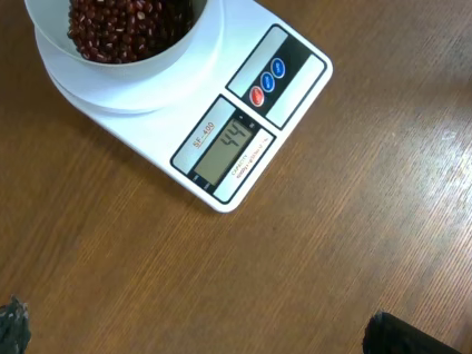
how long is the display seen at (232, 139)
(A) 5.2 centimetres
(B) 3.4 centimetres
(A)
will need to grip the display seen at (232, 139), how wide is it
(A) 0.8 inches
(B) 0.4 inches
(A)
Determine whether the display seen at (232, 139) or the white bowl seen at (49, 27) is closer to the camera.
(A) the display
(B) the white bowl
(B)
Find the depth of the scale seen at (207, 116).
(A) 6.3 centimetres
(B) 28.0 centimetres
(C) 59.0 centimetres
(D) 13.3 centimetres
(B)
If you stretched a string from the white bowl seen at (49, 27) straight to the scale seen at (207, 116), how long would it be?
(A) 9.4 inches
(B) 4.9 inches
(B)
